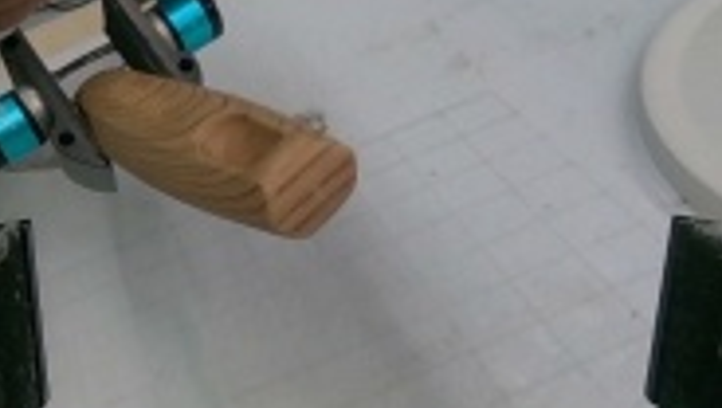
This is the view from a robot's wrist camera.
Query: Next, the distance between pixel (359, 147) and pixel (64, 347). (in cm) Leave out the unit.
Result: 14.0
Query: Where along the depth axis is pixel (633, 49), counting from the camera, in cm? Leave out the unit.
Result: 36.5
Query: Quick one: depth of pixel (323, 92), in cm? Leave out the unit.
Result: 39.0
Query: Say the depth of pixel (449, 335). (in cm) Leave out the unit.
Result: 26.7
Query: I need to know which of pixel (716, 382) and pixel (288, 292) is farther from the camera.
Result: pixel (288, 292)
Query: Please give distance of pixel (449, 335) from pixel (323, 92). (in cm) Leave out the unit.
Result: 15.9
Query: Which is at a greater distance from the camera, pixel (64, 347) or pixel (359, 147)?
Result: pixel (359, 147)
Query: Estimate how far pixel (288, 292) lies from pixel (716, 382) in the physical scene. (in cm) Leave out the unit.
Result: 21.2
